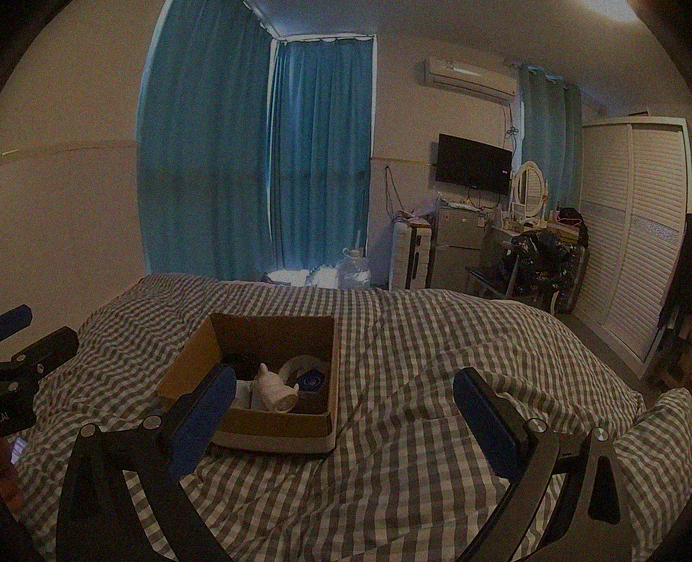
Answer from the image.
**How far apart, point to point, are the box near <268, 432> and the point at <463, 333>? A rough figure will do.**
34 centimetres

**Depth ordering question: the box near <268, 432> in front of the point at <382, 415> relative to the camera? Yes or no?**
yes

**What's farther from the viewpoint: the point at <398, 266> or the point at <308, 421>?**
the point at <398, 266>

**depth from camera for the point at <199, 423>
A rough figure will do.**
7 centimetres

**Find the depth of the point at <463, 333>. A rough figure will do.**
42 centimetres

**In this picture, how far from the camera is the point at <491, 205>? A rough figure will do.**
211 centimetres

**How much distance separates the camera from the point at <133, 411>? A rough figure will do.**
25 centimetres

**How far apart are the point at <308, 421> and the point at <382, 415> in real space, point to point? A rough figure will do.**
12 centimetres

